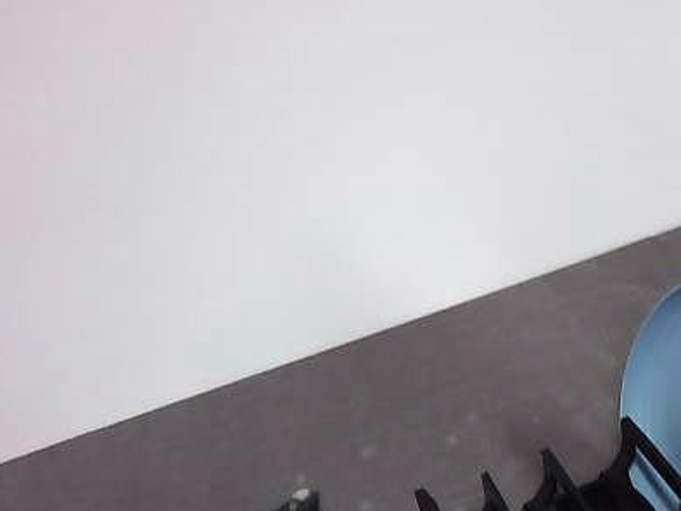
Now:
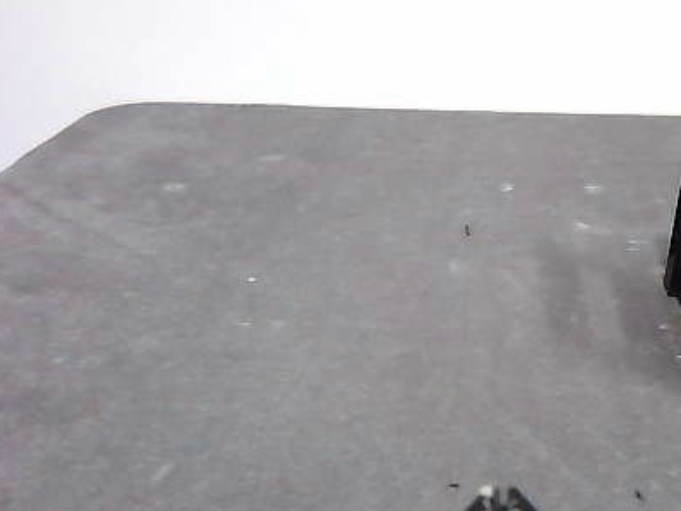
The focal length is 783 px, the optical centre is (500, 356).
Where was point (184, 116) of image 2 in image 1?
[2, 486]
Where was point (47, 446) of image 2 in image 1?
out of view
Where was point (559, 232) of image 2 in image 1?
out of view
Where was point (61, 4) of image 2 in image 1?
out of view
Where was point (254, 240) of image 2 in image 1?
out of view
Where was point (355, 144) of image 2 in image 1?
[163, 468]
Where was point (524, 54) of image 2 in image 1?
[275, 321]
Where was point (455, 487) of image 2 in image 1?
out of view
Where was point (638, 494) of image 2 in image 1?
out of view
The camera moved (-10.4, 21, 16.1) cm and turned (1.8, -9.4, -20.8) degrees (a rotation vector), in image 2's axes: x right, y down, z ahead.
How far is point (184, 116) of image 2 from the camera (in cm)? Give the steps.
Match in image 1: (2, 486)
Lens distortion: small
Corrected for the turn = (2, 486) rotated by (-1.8, 9.4, 20.8) degrees = (148, 350)
Parallax in y = 350 − 116 = 234 px
Pixels from centre = 350 − 356 = -6 px
Depth = (focal length × move down − pixels from centre × move ahead) ÷ parallax = (783 × 21 − (-6) × 16.1) ÷ 234 = (16443 − (-96.6)) ÷ 234 = 16539.6 ÷ 234 = 70.7 cm
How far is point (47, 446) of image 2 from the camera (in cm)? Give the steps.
Match in image 1: out of view, so can't triangulate
Estimated depth ≈ 32.0 cm
